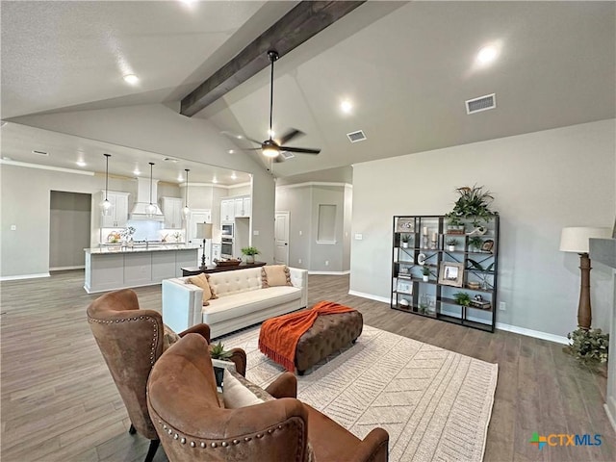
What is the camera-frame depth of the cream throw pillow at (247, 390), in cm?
109.1
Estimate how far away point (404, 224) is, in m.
4.93
